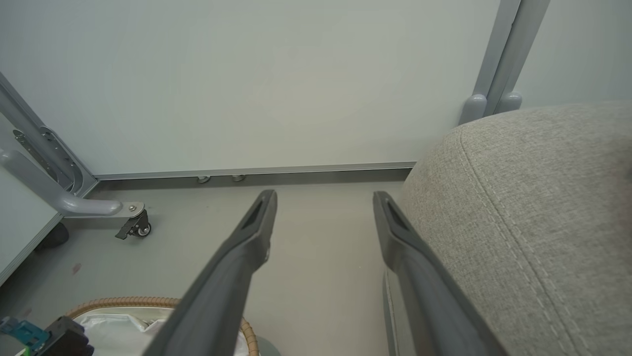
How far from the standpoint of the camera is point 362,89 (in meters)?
0.455

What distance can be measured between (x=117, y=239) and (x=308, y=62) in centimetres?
61.2

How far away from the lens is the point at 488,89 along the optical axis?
444 millimetres

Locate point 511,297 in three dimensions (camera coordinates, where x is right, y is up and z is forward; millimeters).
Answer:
(103, -64, 123)

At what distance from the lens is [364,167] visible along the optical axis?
0.584 metres

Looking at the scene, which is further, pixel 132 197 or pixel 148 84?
pixel 132 197

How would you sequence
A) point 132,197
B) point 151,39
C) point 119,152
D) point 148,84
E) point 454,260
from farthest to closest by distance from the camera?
point 132,197
point 119,152
point 148,84
point 151,39
point 454,260

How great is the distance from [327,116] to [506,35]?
0.332 metres

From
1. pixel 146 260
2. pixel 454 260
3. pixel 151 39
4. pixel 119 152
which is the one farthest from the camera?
pixel 119 152

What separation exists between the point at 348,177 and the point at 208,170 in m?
0.366

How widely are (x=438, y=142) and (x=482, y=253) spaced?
132mm

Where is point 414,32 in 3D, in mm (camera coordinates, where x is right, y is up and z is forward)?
(162, 235, 388)

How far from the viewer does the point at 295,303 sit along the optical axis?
1.404ft

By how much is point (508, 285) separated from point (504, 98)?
0.457 m

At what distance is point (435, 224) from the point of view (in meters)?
0.190

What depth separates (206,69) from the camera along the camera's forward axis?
1.452 ft

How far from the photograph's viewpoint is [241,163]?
23.33 inches

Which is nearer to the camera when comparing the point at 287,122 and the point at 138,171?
the point at 287,122

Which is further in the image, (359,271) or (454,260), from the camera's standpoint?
(359,271)

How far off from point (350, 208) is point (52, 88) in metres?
0.693

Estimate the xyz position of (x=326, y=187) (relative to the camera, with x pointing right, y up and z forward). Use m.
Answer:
(0.027, -0.028, 0.635)

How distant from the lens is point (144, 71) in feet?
1.473

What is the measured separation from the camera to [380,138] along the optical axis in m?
0.526
